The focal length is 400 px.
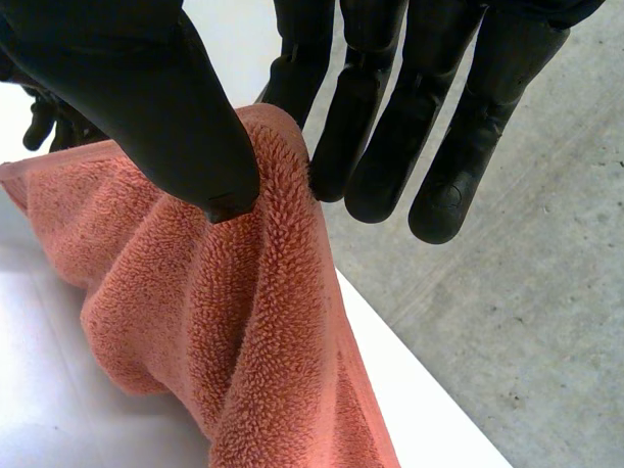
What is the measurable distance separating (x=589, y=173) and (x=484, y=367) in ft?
1.092

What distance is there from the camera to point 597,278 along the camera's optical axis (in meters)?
0.565

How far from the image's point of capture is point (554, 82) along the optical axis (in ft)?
2.020

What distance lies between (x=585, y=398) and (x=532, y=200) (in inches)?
11.47

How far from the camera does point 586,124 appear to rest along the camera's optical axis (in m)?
0.588

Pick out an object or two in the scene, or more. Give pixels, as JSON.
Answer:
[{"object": "towel", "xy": [226, 338]}]

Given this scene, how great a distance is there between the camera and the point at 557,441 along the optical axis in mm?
574

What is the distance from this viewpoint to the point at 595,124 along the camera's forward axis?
0.582 meters

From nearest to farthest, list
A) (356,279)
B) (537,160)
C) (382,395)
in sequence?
(382,395) → (537,160) → (356,279)

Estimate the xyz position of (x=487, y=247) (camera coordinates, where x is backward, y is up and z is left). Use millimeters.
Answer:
(-647, -22, -284)

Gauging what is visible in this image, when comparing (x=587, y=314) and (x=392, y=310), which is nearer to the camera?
(x=587, y=314)

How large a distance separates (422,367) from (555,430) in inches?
7.98

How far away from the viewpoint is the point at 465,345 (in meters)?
0.653

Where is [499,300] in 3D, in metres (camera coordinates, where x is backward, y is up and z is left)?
(-0.631, -0.106, -0.296)

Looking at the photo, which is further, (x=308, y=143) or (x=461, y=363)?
(x=308, y=143)

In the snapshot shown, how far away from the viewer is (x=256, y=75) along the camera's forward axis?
88.4cm

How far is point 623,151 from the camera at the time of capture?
562 mm

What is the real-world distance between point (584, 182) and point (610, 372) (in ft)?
0.882
